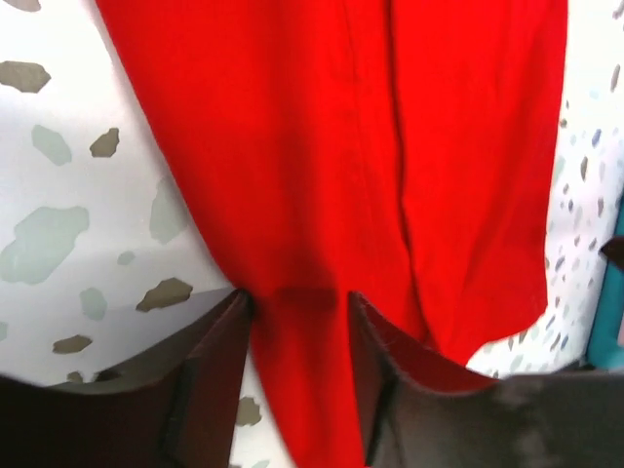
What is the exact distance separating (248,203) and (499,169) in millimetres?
157

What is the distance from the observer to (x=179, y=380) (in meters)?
0.072

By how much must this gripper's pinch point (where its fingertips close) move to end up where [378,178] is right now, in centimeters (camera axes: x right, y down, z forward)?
(3.5, -5.0, 2.1)

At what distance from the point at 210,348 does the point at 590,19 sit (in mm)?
312

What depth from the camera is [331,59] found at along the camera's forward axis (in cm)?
13.8

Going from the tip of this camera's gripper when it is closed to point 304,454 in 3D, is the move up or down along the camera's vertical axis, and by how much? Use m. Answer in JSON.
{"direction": "down", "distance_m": 0.083}

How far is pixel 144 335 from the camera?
0.439 feet

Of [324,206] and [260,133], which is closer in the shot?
[260,133]

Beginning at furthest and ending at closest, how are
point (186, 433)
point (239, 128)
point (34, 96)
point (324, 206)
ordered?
point (324, 206) → point (239, 128) → point (34, 96) → point (186, 433)

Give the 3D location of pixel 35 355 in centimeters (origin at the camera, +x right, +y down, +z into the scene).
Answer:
(-8.7, 3.6, 11.6)

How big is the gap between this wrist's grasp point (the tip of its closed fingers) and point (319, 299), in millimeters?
16

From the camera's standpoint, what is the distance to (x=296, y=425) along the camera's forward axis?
0.583ft

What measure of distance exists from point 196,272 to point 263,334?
0.130 feet

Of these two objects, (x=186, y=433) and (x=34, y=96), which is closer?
(x=186, y=433)

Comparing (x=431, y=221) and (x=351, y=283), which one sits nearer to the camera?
(x=351, y=283)

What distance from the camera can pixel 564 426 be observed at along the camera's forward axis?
0.031 m

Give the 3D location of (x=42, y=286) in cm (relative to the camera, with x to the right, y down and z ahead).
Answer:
(-8.3, 1.5, 11.2)

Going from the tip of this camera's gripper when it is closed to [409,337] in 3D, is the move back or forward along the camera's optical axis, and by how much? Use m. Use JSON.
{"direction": "back", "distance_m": 0.050}

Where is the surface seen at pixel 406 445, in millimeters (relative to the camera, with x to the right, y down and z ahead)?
(13, 32, 57)

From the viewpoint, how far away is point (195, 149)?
123mm

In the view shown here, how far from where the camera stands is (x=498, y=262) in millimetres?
239

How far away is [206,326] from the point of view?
10.5 cm

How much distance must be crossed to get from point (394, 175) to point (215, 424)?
0.415 ft

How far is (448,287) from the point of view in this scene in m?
0.212

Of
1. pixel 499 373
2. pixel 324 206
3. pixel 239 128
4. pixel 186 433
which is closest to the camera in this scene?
pixel 186 433

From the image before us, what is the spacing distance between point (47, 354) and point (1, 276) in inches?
1.12

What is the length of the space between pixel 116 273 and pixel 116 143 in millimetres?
41
